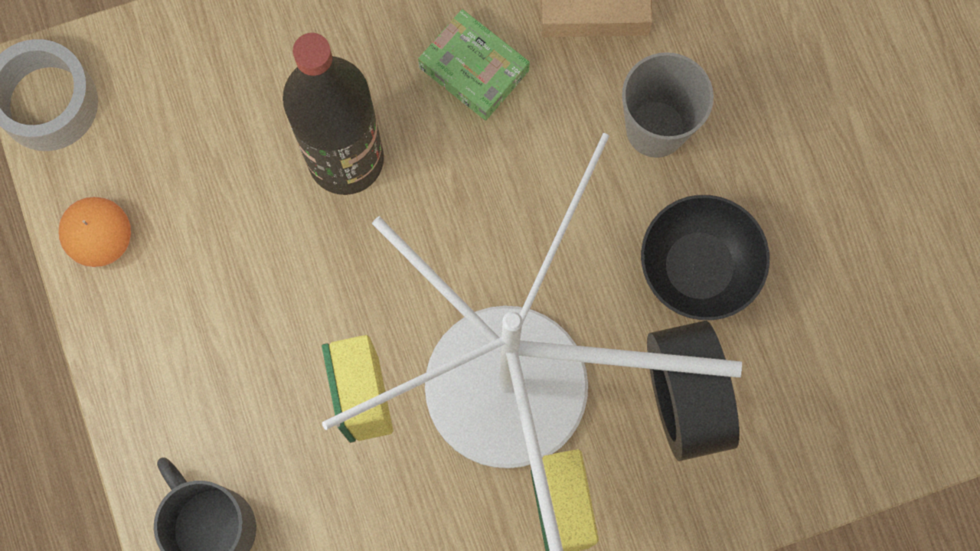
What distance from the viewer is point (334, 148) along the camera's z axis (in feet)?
4.427

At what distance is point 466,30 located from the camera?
1.506 meters

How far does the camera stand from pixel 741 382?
146.3 cm

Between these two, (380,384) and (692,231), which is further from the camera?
(692,231)

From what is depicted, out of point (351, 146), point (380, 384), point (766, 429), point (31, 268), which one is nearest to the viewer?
point (380, 384)

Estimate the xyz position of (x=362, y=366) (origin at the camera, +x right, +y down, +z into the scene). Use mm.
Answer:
(-95, 68, 1137)

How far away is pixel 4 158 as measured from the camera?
226.1cm

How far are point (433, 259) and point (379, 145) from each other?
126 mm

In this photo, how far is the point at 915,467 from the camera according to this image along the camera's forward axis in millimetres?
1446

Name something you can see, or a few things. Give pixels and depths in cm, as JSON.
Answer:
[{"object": "bowl", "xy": [705, 257], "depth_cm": 148.4}]

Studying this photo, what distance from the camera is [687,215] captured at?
147.8 centimetres

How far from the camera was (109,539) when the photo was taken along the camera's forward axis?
2.145 m

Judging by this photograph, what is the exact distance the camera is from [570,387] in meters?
1.447

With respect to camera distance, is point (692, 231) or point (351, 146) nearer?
point (351, 146)

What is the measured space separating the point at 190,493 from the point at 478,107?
460 mm

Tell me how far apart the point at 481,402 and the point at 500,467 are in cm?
6.3

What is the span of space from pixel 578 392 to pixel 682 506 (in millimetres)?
145

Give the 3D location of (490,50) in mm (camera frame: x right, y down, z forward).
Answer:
(0, -221, 1501)
